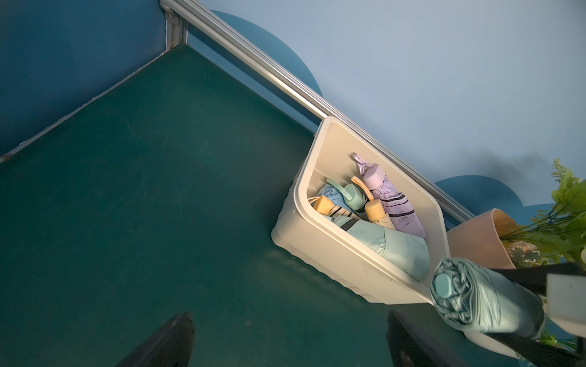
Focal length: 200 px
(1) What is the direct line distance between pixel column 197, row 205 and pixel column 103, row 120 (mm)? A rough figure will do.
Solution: 176 mm
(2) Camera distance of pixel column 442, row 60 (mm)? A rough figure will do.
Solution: 392 mm
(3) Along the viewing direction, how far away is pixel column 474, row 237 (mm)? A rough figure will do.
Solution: 407 mm
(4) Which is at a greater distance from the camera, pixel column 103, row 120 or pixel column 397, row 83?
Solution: pixel column 397, row 83
